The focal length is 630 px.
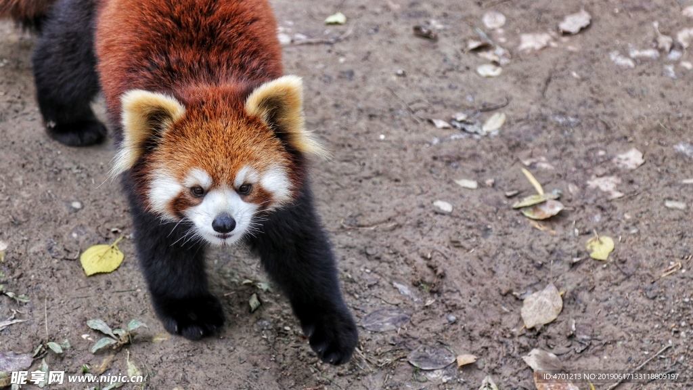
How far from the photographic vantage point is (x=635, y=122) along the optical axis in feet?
14.0

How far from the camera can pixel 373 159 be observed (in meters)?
4.22

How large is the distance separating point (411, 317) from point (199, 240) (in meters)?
1.23

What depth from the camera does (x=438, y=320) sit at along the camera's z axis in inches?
133

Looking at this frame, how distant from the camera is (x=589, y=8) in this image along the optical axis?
5.16 meters

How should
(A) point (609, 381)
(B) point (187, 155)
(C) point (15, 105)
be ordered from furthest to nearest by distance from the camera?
(C) point (15, 105), (A) point (609, 381), (B) point (187, 155)

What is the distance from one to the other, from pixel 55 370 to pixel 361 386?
1.43m

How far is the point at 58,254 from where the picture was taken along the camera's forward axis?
133 inches

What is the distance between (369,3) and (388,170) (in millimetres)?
1966

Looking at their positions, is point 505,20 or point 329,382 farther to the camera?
point 505,20

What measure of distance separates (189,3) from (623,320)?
8.83ft

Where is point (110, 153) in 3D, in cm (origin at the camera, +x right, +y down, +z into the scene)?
(-155, -27, 412)

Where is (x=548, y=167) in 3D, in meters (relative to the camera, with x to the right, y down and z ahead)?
(1.33, -0.18, 4.11)

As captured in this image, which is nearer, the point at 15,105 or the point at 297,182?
the point at 297,182

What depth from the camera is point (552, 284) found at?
344 centimetres

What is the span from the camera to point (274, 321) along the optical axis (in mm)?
3281

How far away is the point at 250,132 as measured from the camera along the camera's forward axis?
261 centimetres

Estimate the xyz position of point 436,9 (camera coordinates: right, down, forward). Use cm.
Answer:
(77, -159, 537)

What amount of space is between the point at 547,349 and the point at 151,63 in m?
2.39

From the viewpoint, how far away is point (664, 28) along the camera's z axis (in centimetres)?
489

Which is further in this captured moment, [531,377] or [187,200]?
[531,377]

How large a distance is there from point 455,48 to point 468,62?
0.20m

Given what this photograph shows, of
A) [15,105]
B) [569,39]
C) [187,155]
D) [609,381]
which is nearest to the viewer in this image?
[187,155]
